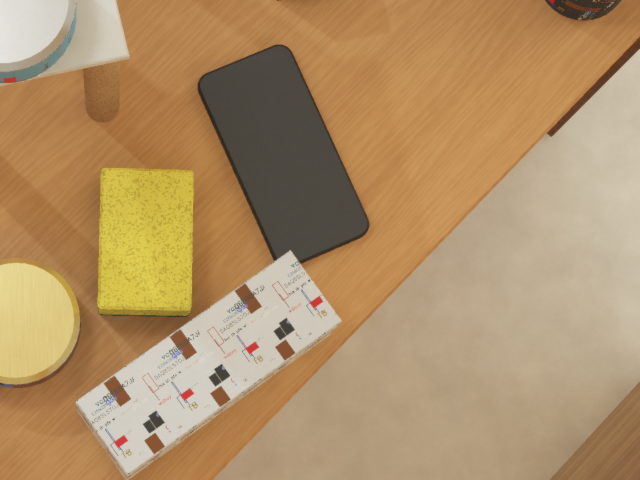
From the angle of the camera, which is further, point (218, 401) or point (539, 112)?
point (539, 112)

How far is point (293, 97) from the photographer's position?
1374mm

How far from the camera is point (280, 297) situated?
127.3 cm

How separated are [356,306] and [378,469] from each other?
33.87 inches

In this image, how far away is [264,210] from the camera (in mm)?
1359

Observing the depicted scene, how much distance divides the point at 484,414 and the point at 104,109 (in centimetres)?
99.3

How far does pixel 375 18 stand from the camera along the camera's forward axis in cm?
139.9

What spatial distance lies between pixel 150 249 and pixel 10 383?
12.9cm

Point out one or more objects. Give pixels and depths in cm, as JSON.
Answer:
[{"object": "phone", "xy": [283, 155], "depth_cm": 136.7}, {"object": "sponge", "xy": [145, 242], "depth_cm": 131.8}]

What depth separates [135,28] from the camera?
1379 mm

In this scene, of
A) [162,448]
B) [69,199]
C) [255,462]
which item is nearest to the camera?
[162,448]

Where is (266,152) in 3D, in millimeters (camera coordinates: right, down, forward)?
(-37, -61, 1366)

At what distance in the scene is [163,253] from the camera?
131.8 cm

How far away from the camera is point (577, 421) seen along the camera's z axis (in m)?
2.228

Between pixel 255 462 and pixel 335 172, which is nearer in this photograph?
pixel 335 172

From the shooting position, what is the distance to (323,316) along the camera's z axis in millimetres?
1273

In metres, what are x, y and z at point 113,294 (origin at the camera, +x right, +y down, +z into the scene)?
(-0.138, 0.036, 1.310)

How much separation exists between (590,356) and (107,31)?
3.904 feet
